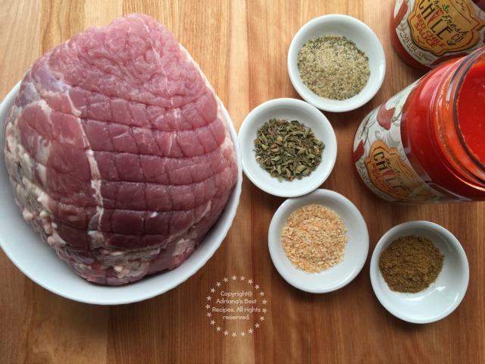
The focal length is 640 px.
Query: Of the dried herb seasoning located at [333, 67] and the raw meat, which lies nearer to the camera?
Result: The raw meat.
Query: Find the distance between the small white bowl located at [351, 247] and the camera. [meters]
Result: Approx. 0.534 m.
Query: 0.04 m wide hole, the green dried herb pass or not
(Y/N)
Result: N.
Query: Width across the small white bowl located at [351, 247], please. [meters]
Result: Approx. 0.083 m.
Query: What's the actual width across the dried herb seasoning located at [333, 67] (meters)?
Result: Approx. 0.062 m.
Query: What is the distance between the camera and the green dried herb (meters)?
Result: Approx. 0.537 m.
